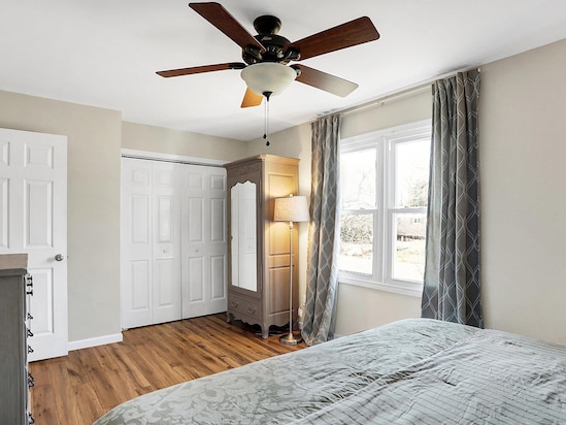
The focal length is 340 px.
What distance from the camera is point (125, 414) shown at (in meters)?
1.09

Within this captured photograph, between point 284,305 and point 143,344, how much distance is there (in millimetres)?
1582

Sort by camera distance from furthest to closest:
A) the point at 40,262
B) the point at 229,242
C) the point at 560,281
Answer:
the point at 229,242 → the point at 40,262 → the point at 560,281

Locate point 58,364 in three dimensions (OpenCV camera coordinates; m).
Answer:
(-2.05, 1.38, 3.01)

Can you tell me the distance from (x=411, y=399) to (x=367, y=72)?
92.7 inches

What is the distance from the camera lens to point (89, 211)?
3438 mm

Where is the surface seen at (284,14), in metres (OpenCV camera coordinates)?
(0.00, -1.11, 1.95)

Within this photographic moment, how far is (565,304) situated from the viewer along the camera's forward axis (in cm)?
225

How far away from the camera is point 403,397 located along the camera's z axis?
122 centimetres

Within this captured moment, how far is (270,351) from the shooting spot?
135 inches

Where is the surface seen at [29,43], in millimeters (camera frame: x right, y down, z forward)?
(-1687, -1120, 2201)

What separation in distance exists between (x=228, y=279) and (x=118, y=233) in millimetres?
1507

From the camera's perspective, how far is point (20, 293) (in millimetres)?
1304

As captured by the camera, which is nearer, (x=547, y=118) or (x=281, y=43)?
(x=281, y=43)

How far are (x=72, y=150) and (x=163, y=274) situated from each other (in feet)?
5.99

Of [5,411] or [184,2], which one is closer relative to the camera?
[5,411]

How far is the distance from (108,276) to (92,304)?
0.31 m

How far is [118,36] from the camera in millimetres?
2135

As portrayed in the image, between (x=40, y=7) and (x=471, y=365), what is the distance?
2.79 metres

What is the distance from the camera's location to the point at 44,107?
321 centimetres

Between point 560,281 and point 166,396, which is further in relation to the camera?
point 560,281

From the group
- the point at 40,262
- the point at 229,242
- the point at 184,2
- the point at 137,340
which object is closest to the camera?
the point at 184,2

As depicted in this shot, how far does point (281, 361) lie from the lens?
1508 mm
